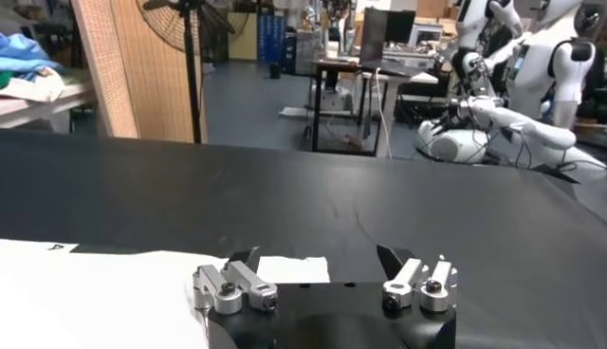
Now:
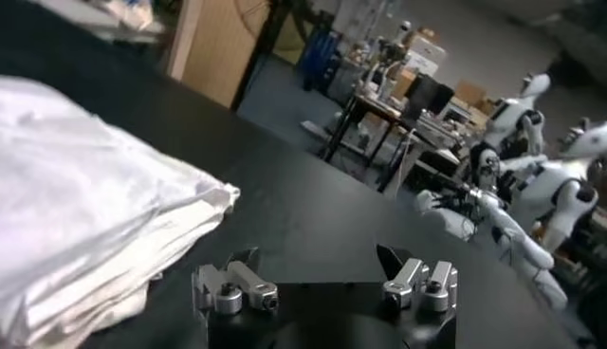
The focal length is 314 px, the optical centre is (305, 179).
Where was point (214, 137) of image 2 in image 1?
[129, 179]
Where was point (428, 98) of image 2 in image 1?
[383, 30]
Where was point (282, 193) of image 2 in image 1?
[212, 208]
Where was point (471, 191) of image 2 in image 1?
[462, 103]
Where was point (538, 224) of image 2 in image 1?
[546, 104]
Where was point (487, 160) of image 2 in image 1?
[471, 64]
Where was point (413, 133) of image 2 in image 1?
[378, 73]
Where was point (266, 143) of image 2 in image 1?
[195, 158]
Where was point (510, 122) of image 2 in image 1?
[479, 15]
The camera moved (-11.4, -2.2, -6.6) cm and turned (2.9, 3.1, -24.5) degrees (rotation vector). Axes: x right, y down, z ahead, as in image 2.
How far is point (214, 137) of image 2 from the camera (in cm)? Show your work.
Same point in image 1: (129, 179)
Lens distortion: small
Without the rotation = (129, 179) rotated by (-2.9, -3.1, 24.5) degrees = (120, 116)
Disparity in x = 120 − 214 = -94 px
Pixels from centre = 120 − 305 = -185 px
Depth = (focal length × move right − pixels from centre × move ahead) / disparity = (314 × (-11.4) − (-185) × (-6.6)) / (-94) = (-3579.6 − 1221) / (-94) = -4800.6 / (-94) = 51.1 cm
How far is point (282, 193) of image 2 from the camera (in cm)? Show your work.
Same point in image 1: (212, 208)
Lens distortion: small
Without the rotation = (212, 208) rotated by (-2.9, -3.1, 24.5) degrees = (186, 179)
Disparity in x = 186 − 282 = -96 px
Pixels from centre = 186 − 305 = -119 px
Depth = (focal length × move right − pixels from centre × move ahead) / disparity = (314 × (-11.4) − (-119) × (-6.6)) / (-96) = (-3579.6 − 785.4) / (-96) = -4365 / (-96) = 45.5 cm
